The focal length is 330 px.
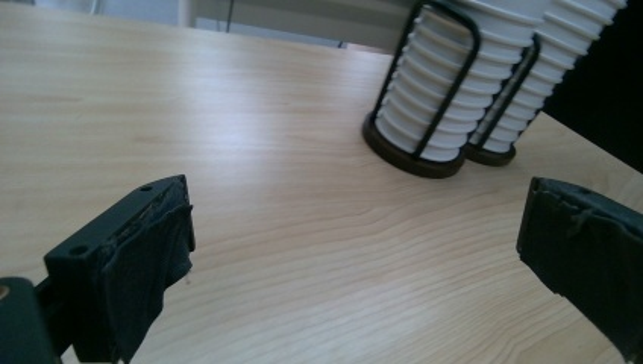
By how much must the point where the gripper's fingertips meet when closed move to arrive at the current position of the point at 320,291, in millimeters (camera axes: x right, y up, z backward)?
(-10, -53, -67)

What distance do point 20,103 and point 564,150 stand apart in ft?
1.980

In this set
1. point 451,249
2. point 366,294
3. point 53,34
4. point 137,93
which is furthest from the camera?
point 53,34

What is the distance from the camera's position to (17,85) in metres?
0.243

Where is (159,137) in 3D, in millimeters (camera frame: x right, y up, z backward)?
(-119, 33, -243)

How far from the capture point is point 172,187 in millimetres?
82

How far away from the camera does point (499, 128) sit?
338mm

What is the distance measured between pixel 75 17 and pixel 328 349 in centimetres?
42.6

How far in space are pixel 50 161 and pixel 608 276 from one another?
261mm

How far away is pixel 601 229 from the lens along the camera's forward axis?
68 millimetres

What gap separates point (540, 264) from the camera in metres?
0.084

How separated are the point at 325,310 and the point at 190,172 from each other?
0.128m

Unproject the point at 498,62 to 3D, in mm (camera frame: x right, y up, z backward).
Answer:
(131, 88, -242)

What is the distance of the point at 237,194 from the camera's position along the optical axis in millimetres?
220

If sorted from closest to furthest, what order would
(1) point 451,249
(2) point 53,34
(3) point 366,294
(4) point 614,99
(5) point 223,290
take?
(5) point 223,290
(3) point 366,294
(1) point 451,249
(2) point 53,34
(4) point 614,99

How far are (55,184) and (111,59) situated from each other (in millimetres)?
175

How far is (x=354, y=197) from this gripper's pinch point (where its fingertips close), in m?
0.139

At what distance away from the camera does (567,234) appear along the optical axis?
2.97 inches

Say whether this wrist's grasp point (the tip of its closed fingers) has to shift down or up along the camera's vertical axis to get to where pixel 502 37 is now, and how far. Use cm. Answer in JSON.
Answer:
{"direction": "up", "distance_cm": 10.8}

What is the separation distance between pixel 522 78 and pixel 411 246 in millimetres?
200

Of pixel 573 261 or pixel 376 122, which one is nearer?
pixel 573 261

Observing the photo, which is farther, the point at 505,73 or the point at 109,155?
the point at 505,73

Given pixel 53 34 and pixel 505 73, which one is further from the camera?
pixel 53 34

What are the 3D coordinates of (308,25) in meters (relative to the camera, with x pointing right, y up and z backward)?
(-0.063, 0.791, -1.656)

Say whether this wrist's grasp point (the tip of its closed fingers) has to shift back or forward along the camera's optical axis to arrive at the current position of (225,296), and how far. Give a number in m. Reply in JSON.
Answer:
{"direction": "forward", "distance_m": 0.051}

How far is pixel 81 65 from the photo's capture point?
0.287 m

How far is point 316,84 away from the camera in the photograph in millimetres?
397
